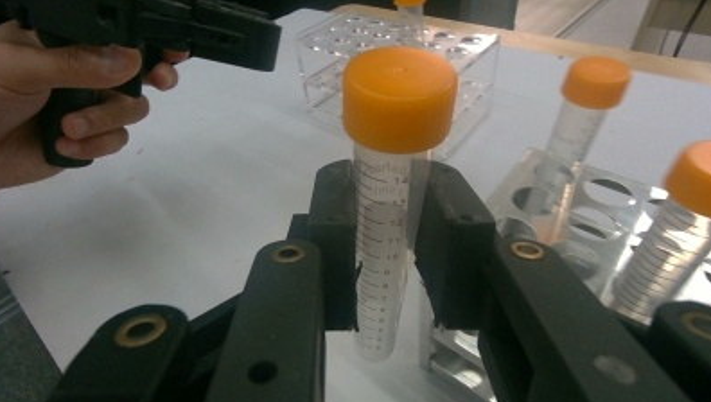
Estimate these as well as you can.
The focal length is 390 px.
Between the spot at pixel <480, 162> and the spot at pixel <444, 122>, the one closer to the camera is the spot at pixel <444, 122>.
Between the spot at pixel <157, 171> and the spot at pixel <90, 34>, the one closer to the camera is the spot at pixel <90, 34>.
Between the spot at pixel <670, 345> and the spot at pixel <684, 8>, the one closer to the camera is the spot at pixel <670, 345>.
The distance separating the spot at pixel <684, 8> and the spot at pixel <444, 122> is roughly 62.7 inches.
distance from the spot at pixel <670, 345> to the spot at pixel <90, 34> is roughly 8.3 inches
